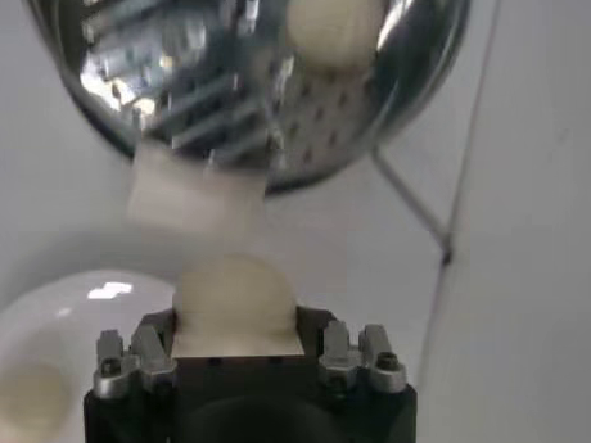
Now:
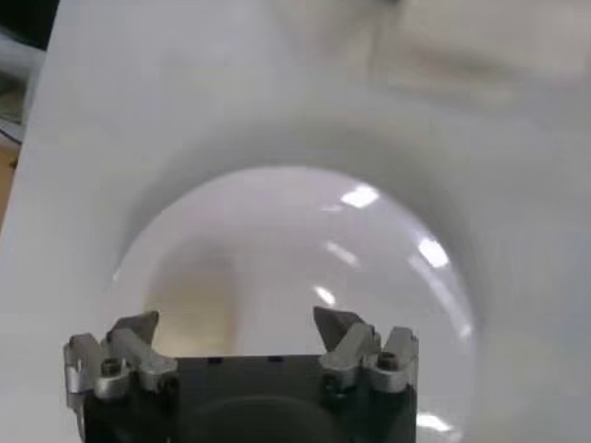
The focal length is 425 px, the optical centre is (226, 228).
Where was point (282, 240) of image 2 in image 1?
[113, 329]
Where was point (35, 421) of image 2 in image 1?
out of view
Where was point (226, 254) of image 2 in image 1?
[64, 342]
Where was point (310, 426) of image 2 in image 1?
on the gripper
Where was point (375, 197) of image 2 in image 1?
hidden
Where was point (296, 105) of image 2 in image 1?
[128, 216]
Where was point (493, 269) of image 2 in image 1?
hidden
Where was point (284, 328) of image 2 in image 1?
hidden
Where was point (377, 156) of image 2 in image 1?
[193, 257]
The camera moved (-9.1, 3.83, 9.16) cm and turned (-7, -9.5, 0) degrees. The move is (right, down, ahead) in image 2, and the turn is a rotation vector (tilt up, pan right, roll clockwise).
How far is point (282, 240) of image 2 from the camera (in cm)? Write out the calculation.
In image 1: (113, 329)
Lens distortion: small
With the camera's turn undone = (113, 329) rotated by (7, 9.5, 0) degrees = (188, 273)
Disparity in x = 188 - 282 = -94 px
Pixels from centre = 188 - 226 = -38 px
Depth = (focal length × move right - pixels from centre × move ahead) / disparity = (425 × (-9.1) - (-38) × 9.16) / (-94) = (-3867.5 - (-348.08)) / (-94) = -3519.42 / (-94) = 37.4 cm
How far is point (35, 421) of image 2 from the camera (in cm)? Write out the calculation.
In image 1: out of view, so can't triangulate
Depth ≈ 39.1 cm
